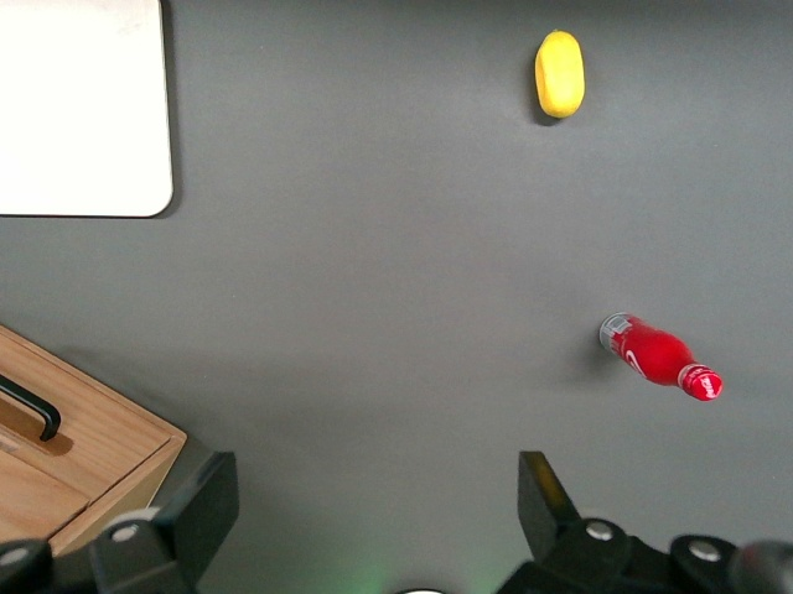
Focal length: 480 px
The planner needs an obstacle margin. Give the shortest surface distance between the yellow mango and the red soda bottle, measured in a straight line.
9in
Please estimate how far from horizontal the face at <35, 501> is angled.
75 deg
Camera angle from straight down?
10 deg
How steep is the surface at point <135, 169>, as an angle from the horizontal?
0 deg
